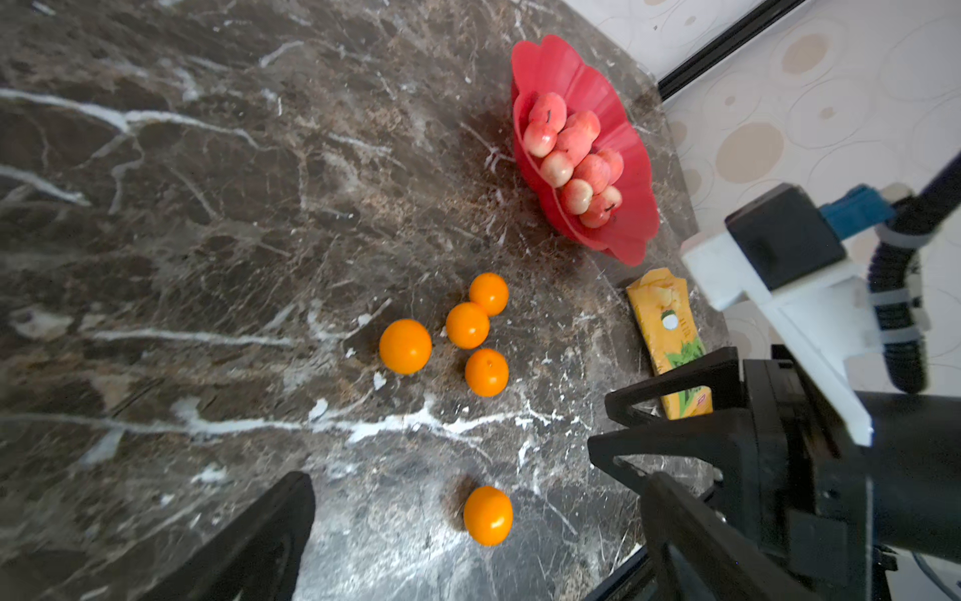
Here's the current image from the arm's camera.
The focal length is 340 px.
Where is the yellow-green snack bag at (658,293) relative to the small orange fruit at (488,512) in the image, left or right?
right

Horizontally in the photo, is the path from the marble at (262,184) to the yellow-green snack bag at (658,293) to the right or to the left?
right

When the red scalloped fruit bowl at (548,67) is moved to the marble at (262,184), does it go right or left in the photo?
left

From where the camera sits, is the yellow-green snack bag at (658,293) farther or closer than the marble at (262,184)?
farther

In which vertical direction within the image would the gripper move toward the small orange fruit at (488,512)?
down

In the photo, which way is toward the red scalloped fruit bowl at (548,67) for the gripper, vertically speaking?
up

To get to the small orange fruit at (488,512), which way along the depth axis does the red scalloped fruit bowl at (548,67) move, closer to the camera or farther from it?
closer

